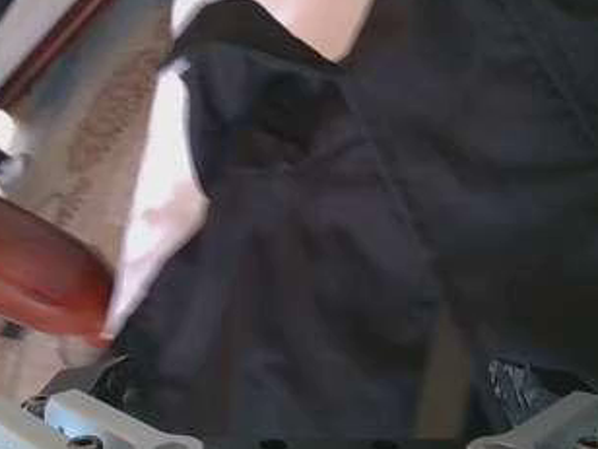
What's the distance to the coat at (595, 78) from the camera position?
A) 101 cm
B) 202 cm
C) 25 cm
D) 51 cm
C) 25 cm
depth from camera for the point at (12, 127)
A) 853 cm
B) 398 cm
B) 398 cm
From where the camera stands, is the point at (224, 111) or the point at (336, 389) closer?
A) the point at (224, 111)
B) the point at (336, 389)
B) the point at (336, 389)
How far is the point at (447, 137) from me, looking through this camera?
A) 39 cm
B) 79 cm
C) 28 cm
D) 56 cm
C) 28 cm
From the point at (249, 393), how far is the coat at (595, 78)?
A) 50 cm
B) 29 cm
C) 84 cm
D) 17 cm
D) 17 cm
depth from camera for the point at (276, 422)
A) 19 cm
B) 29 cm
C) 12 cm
B) 29 cm
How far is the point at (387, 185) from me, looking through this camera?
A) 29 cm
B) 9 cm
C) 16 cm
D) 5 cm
A) 29 cm
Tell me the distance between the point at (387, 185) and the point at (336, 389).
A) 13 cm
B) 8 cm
B) 8 cm
